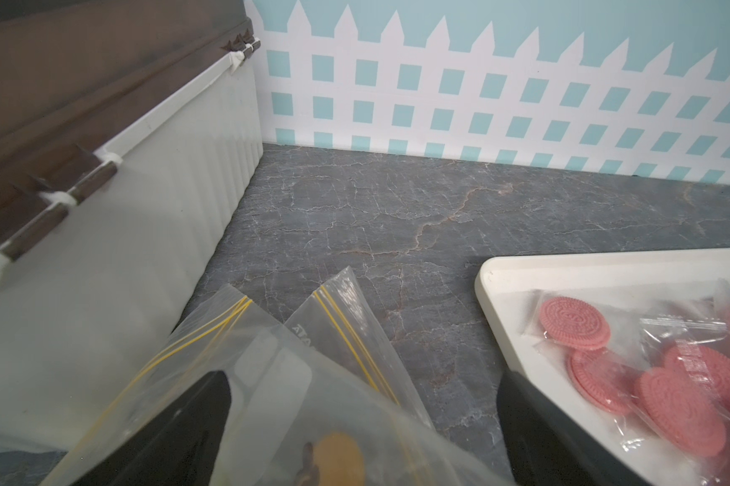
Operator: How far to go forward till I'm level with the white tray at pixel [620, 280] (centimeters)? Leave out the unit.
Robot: 15.6
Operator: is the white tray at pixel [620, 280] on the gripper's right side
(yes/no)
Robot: Yes.
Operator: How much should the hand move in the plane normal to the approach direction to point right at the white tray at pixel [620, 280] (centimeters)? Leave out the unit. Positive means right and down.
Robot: 24.8, 7.3
